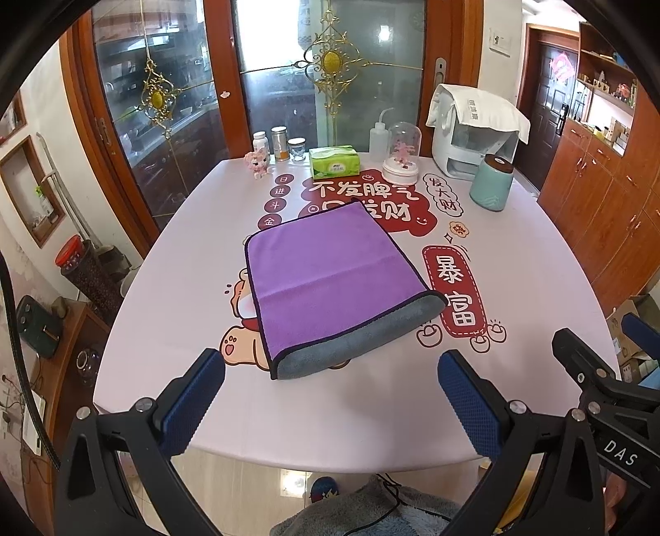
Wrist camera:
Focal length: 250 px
For a two-finger grasp, how wide is the towel at (326, 285)? Round it.
=> 29 centimetres
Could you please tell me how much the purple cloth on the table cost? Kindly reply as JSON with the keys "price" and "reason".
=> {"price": null, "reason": "I'm sorry, but the price of the purple cloth can't be determined from a photo."}
If I drew a straight line from the worktop at (371, 412) to the towel at (326, 285), how long would it be? Round it.
=> 22 centimetres
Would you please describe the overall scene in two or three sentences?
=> The photo shows a home interior with a table in the middle, covered in a pale cloth printed with red Chinese lettering and cartoon figures. A purple cloth with a dark border and a folded-over grey edge lies on the table, with several small items standing along the far side. Behind it are wood-framed glass doors with gold-coloured ornaments, and there are reddish-brown wooden cabinets to the right.
